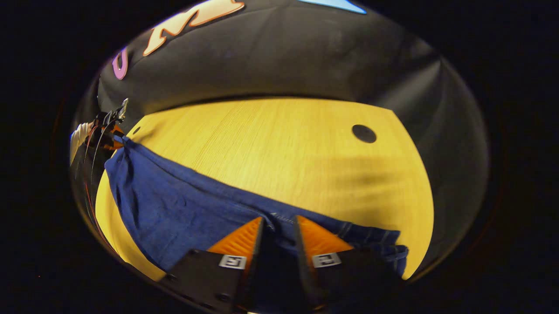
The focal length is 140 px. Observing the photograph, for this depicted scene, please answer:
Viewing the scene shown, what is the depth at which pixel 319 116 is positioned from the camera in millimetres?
294

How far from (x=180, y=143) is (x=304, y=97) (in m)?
0.347

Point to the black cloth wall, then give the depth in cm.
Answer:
[284,56], 23.2 cm

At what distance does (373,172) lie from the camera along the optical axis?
0.638 feet

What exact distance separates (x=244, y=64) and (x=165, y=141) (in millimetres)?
308

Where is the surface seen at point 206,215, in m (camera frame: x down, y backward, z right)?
(0.085, -0.161, -0.101)

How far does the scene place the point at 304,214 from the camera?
0.162 m

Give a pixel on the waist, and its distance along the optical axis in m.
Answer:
(371, 237), 0.121 m

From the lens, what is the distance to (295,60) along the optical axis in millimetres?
239

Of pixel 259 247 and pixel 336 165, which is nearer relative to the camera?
pixel 259 247

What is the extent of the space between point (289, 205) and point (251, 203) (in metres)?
0.049

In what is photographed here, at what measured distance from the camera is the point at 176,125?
0.327m

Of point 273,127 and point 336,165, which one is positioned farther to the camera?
point 273,127

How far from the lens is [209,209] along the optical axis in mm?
170

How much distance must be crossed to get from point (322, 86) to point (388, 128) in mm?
203

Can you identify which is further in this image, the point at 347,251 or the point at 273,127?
the point at 273,127

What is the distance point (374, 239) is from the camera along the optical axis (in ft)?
0.390

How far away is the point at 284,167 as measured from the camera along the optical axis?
21.7 cm

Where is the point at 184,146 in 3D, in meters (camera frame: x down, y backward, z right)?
(-0.036, -0.269, -0.219)
